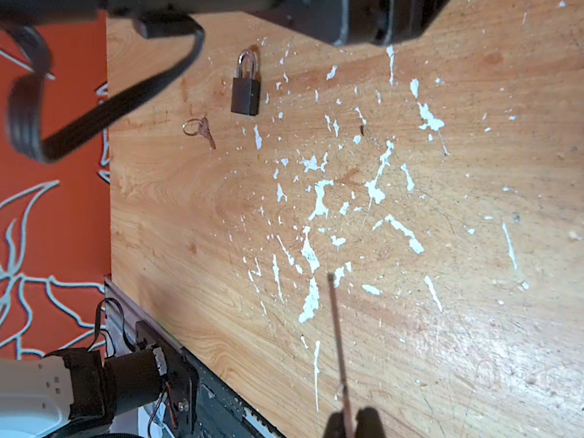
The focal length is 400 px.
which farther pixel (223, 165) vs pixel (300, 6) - pixel (223, 165)
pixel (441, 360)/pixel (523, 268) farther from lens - pixel (441, 360)
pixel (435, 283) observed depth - 21.0cm
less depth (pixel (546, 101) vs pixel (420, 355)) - pixel (546, 101)
